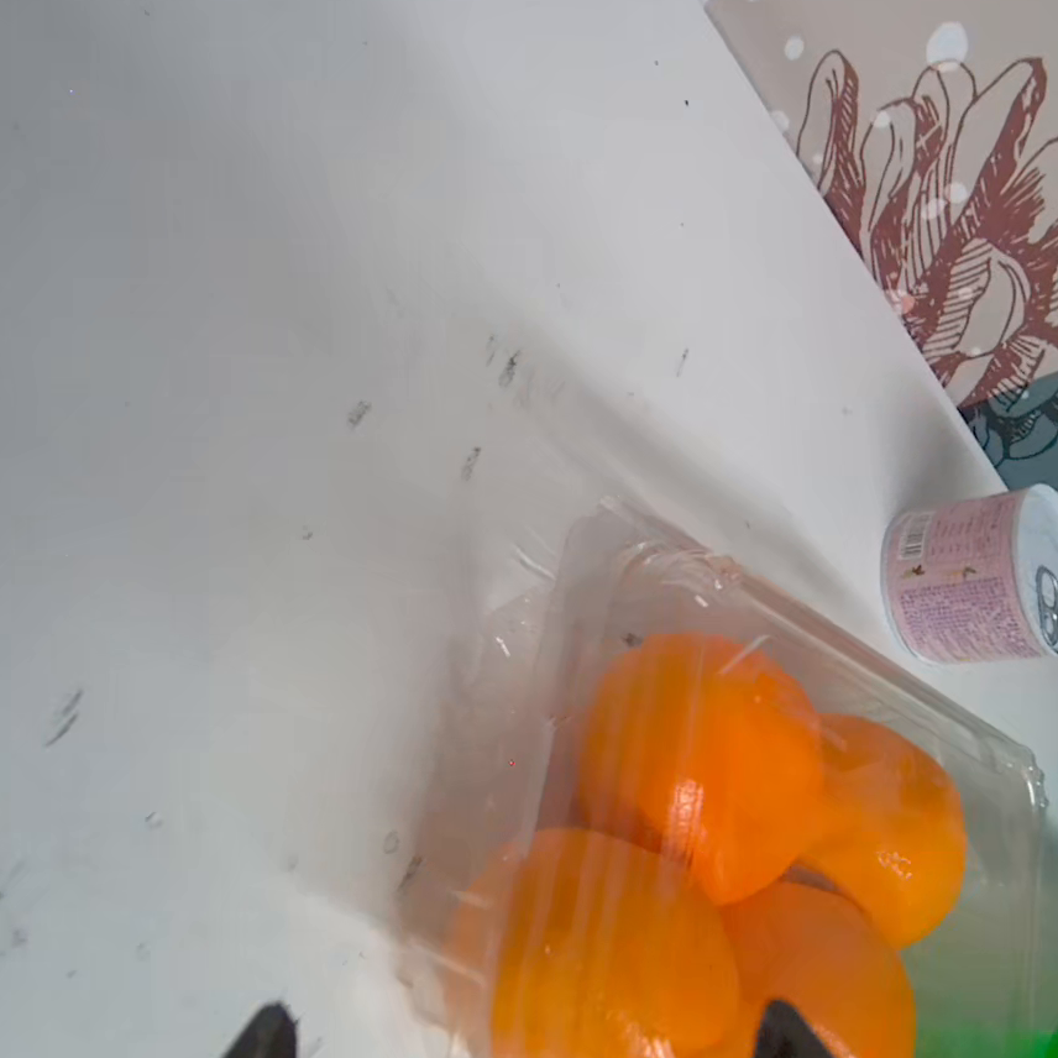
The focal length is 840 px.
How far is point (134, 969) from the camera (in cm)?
19.1
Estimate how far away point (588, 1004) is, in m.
0.189
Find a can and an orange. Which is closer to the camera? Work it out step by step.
Can: at (983, 566), depth ≈ 36.9 cm
Orange: at (702, 731), depth ≈ 22.5 cm
Compare the depths: 22.5 < 36.9
Answer: orange
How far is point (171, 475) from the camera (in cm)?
21.0
